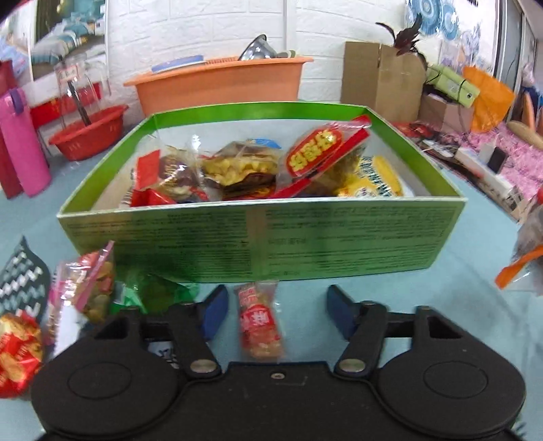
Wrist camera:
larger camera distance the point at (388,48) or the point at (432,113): the point at (432,113)
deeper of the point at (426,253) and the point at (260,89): the point at (260,89)
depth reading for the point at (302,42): 0.544m
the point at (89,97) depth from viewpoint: 0.346m
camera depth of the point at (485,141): 0.701m
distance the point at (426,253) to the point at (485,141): 0.974m
